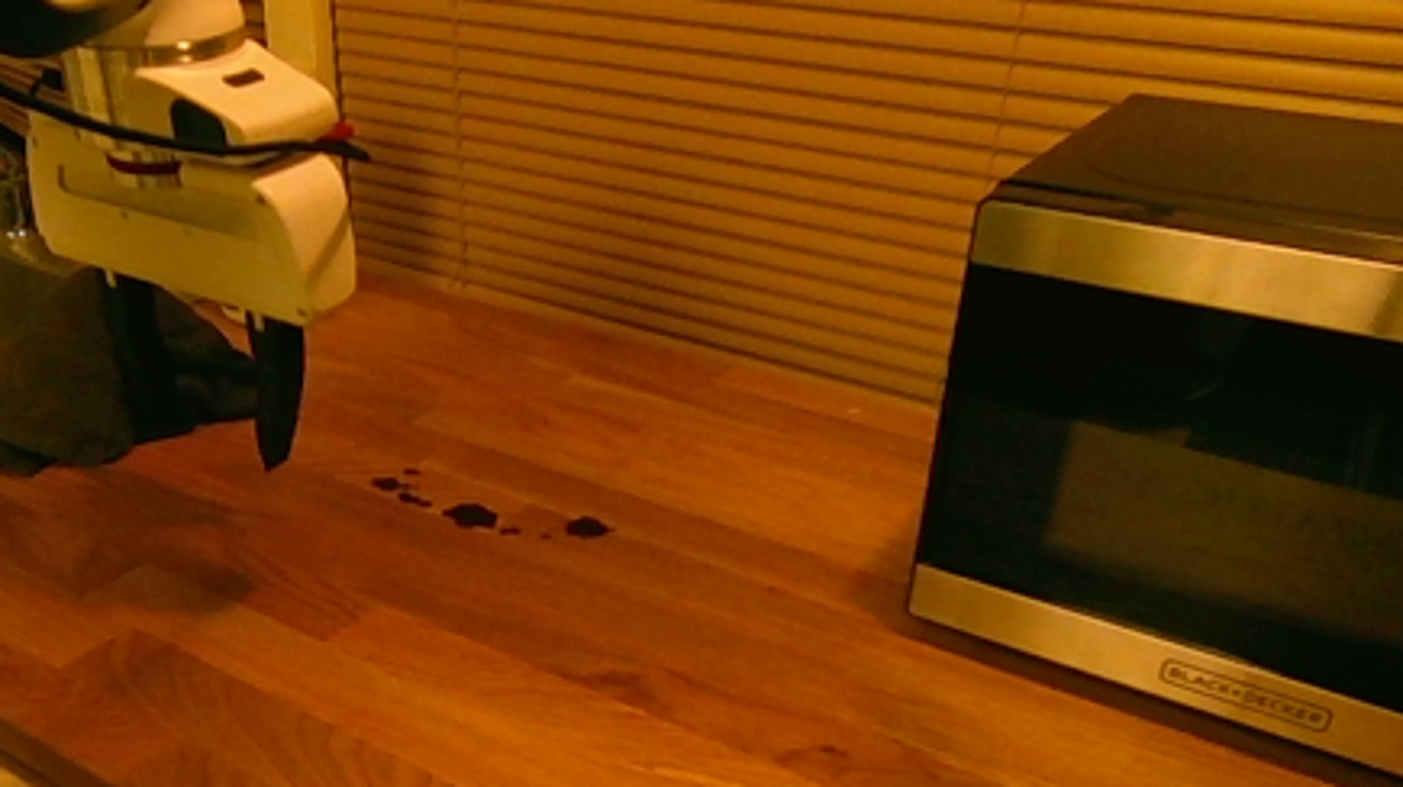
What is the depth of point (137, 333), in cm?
69.7
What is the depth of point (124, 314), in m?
0.69
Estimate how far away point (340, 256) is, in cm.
60.2
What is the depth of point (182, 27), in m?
0.56
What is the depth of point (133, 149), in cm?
58.5
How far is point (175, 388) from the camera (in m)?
0.73
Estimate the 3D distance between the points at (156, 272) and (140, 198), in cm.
3.7
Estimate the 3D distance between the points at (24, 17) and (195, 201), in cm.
13.7
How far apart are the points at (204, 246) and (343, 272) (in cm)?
7.2
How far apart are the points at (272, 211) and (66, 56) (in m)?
0.12
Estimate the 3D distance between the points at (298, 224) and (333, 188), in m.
0.03
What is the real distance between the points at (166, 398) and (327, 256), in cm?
17.6
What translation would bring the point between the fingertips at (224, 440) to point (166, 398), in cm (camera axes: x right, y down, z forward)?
-3.5, -2.5, 0.9
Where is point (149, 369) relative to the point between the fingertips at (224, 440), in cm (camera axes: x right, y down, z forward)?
-3.9, -3.9, -0.7
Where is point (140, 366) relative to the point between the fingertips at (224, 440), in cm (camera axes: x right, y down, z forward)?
-4.5, -4.1, -0.5
